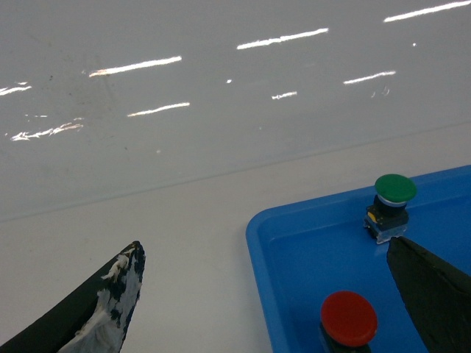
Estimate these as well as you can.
(1) Give me the side offset to the green button at 396,187, measured from the fingertips. Report lengths in mm. Tell me briefly.
Solution: 145 millimeters right, more or less.
(2) What lateral and vertical jog brings the TCP onto the line toward the tray at 313,250? Report lengths in mm. Answer in a sentence.
Solution: Move 73 millimeters right and 169 millimeters down.
(3) Measured only along the gripper's pointing direction, how far away from the fingertips is the tray at 313,250? Report lengths in mm. Tell me briefly.
Solution: Around 176 millimeters forward.
(4) What is the depth gap between the gripper fingertips and the green button at 396,187, along the approach direction only? Report lengths in mm. Tell me briefly.
Solution: 175 millimeters from the fingertips.
